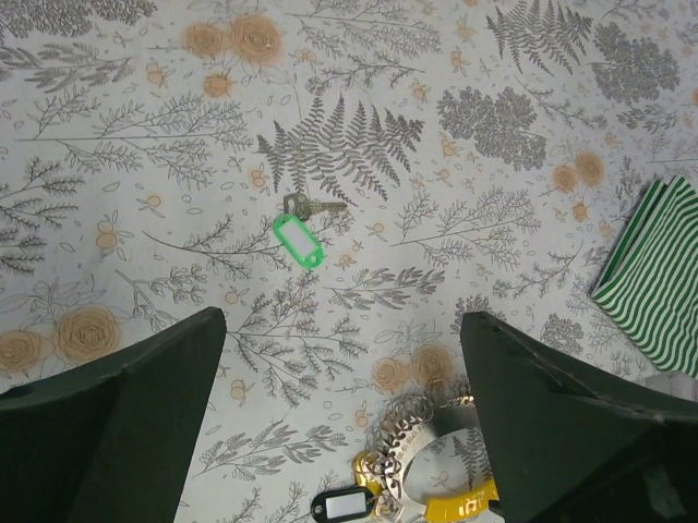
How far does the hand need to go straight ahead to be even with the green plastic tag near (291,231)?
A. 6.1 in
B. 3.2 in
A. 6.1 in
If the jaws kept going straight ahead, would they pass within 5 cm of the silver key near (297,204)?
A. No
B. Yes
A. No
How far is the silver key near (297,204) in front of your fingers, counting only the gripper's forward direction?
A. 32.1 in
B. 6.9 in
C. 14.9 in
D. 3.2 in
B. 6.9 in
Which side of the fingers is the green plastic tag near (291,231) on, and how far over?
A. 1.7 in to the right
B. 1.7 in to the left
B. 1.7 in to the left
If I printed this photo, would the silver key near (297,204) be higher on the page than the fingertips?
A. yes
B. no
A. yes
